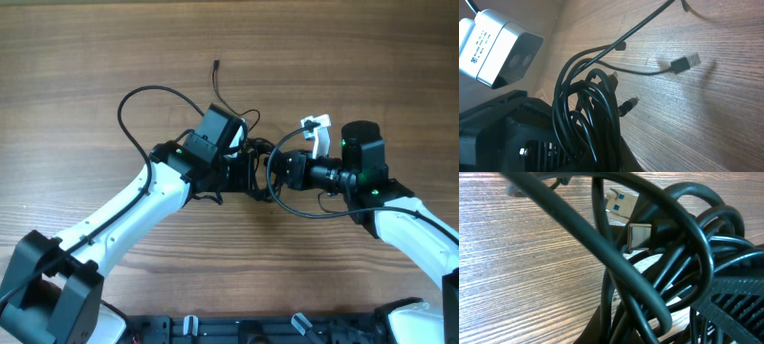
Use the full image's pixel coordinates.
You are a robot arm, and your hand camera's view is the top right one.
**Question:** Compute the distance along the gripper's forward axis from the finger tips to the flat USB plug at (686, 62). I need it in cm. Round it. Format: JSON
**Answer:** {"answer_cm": 11}

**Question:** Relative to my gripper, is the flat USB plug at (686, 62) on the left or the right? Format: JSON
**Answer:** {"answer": "right"}

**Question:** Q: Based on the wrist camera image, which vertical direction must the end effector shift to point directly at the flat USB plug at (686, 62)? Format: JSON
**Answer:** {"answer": "up"}

